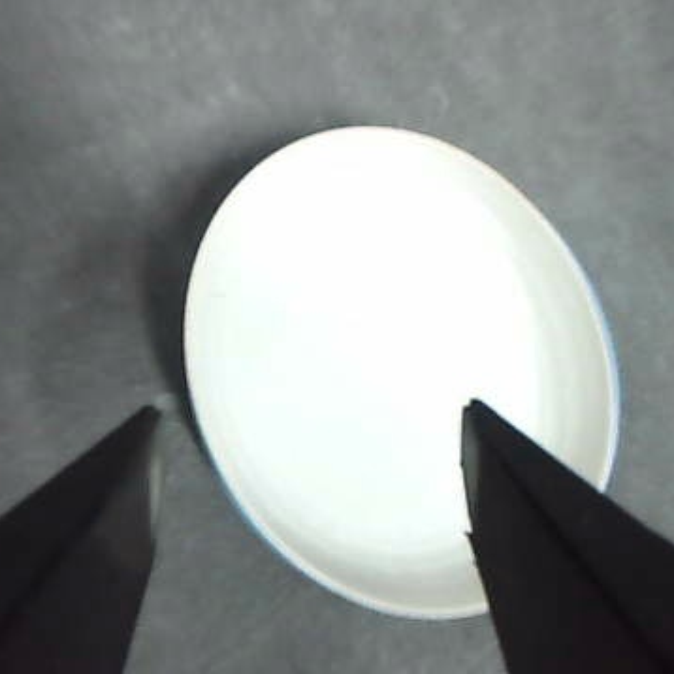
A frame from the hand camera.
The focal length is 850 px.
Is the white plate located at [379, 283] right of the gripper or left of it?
Right, no doubt.

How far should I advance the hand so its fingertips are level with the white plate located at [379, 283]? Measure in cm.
The white plate located at [379, 283] is 25.4 cm ahead.

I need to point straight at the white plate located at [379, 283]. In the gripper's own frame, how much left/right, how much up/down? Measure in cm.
In gripper coordinates, pointing the fingers straight at the white plate located at [379, 283] calls for a shift of 2.8 cm to the right and 9.3 cm down.

